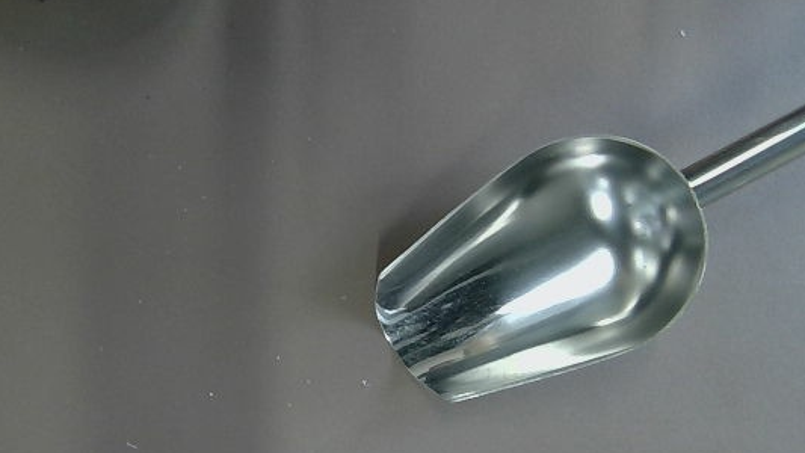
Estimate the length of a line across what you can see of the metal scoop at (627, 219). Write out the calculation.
Physical size ~ 8.5 cm
Edge pixels: (600, 138), (663, 326)
Size in the image = sqrt((663 - 600)**2 + (326 - 138)**2) = 198 px
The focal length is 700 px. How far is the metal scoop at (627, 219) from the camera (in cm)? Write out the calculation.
Distance = focal length * physical size / size in the image = 700 * 8.5 / 198 = 30.1 cm
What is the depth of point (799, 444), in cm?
34.8
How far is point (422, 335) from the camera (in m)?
0.329
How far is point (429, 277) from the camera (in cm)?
32.2
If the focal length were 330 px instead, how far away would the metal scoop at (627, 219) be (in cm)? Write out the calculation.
Distance = focal length * physical size / size in the image = 330 * 8.5 / 198 = 14.2 cm
